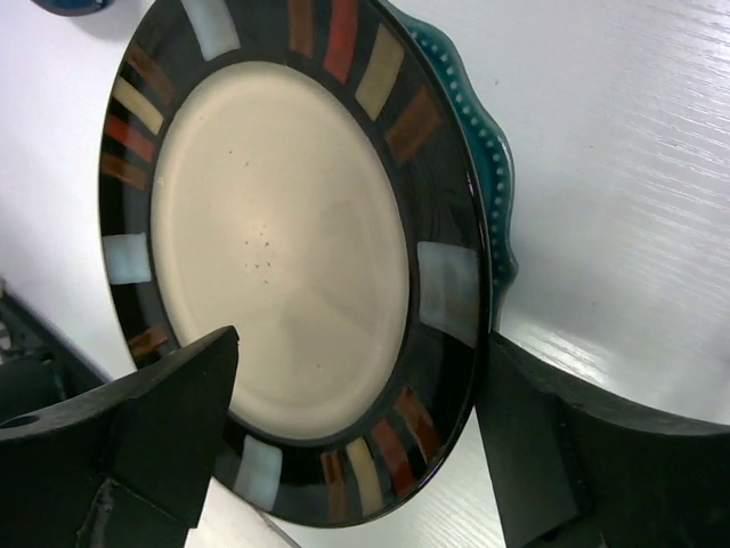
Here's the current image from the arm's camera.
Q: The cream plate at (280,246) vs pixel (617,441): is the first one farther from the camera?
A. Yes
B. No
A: A
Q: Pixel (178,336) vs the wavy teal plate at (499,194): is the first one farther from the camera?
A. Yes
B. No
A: A
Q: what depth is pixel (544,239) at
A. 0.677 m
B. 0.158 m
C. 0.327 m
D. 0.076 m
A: B
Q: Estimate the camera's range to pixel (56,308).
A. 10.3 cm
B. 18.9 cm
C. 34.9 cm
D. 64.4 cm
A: C
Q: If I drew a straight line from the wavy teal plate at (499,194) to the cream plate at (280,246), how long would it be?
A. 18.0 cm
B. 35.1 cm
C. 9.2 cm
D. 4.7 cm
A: C
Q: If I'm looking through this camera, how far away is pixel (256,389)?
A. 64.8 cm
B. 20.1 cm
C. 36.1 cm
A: B
